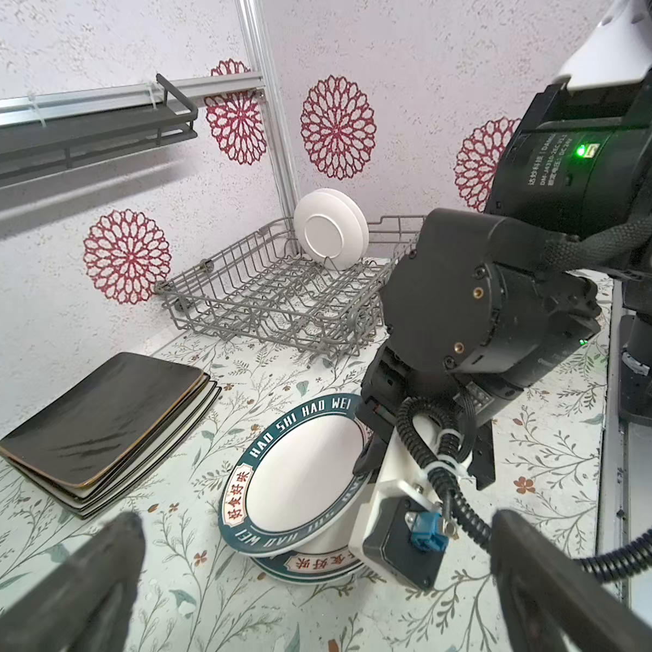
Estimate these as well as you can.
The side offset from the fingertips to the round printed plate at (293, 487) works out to 1.0 in to the left.
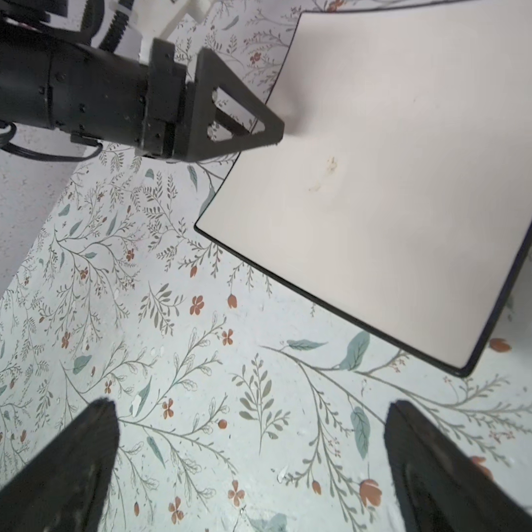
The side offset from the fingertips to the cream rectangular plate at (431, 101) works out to 4.9 in to the right.
